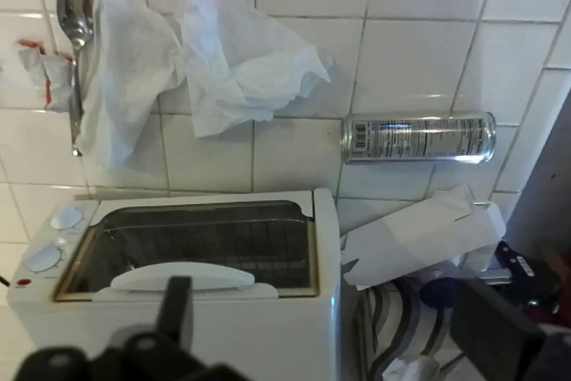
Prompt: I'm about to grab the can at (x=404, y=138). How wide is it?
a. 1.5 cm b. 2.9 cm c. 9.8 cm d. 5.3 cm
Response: d.

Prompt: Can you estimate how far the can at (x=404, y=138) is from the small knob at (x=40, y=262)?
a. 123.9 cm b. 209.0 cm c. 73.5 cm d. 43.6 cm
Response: d.

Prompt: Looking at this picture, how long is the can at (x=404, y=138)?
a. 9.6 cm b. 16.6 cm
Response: b.

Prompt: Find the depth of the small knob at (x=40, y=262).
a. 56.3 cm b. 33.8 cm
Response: a.

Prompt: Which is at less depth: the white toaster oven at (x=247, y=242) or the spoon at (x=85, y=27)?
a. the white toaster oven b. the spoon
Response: b.

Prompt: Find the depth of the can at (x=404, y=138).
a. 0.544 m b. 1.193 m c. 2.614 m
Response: a.

